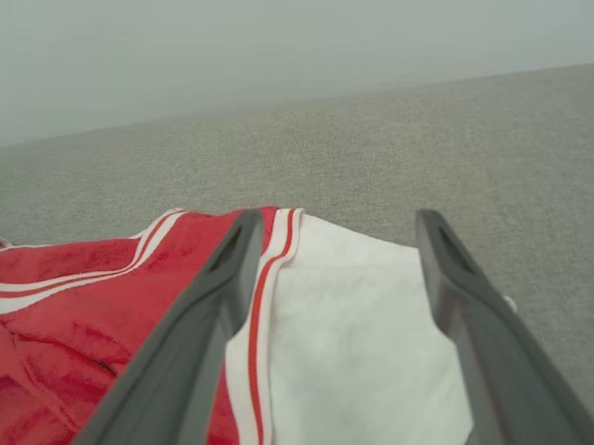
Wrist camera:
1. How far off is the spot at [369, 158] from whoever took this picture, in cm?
The spot at [369, 158] appears at a camera distance of 27.4 cm.
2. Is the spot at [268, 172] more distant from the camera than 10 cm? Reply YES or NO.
YES
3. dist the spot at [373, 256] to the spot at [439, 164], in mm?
The vector from the spot at [373, 256] to the spot at [439, 164] has a length of 94 mm.
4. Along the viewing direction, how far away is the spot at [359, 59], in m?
The spot at [359, 59] sits 0.511 m from the camera.
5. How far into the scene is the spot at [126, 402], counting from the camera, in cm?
In camera coordinates, the spot at [126, 402] has a depth of 6.3 cm.
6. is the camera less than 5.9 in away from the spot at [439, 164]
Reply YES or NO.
NO
